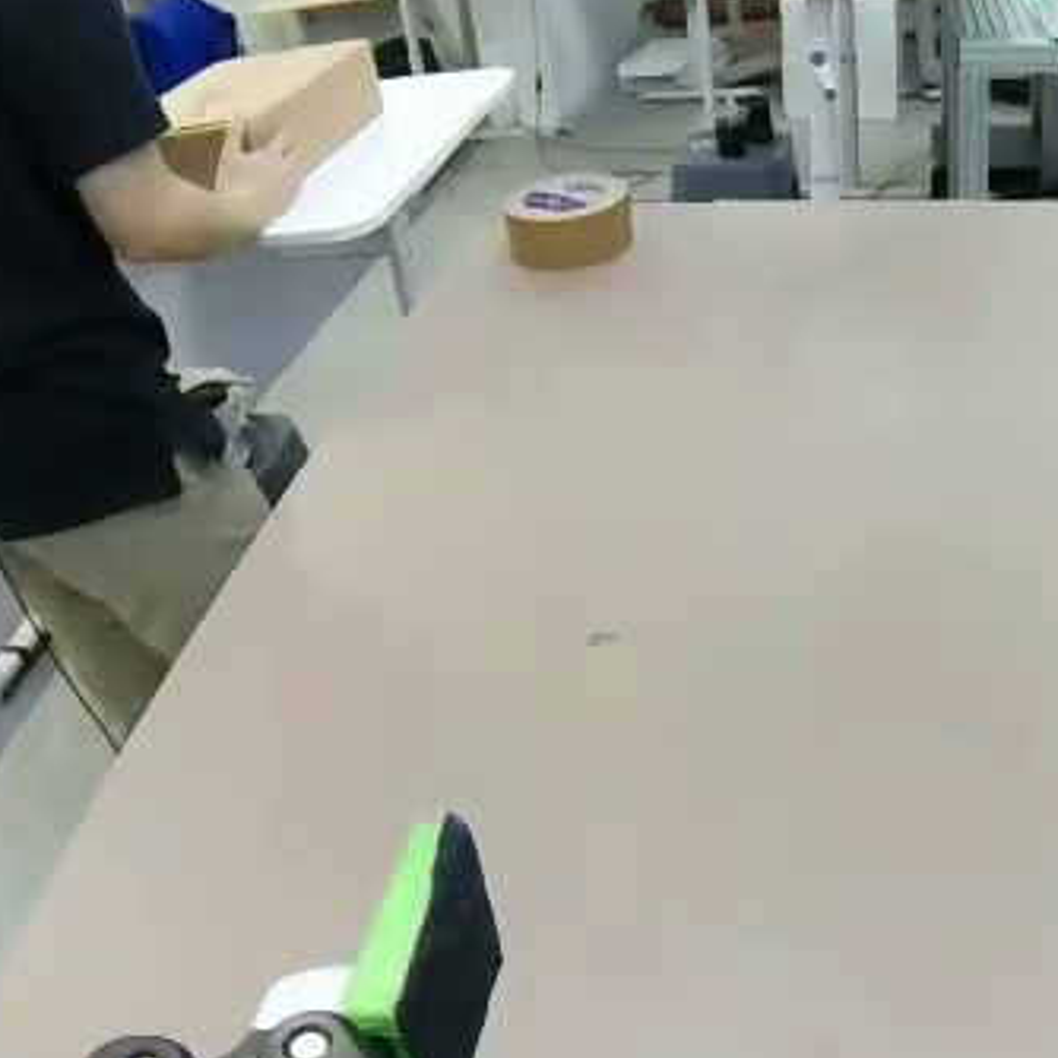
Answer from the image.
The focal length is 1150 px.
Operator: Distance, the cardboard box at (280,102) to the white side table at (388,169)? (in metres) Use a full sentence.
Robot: The cardboard box at (280,102) and the white side table at (388,169) sit about 0.153 metres from each other.
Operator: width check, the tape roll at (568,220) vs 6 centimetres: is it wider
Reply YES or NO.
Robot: YES.
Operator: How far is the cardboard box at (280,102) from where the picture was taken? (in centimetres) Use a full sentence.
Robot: The camera is separated from the cardboard box at (280,102) by 123.3 centimetres.
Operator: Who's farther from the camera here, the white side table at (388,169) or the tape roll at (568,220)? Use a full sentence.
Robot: Of the white side table at (388,169) and the tape roll at (568,220), the one sitting further away is the white side table.
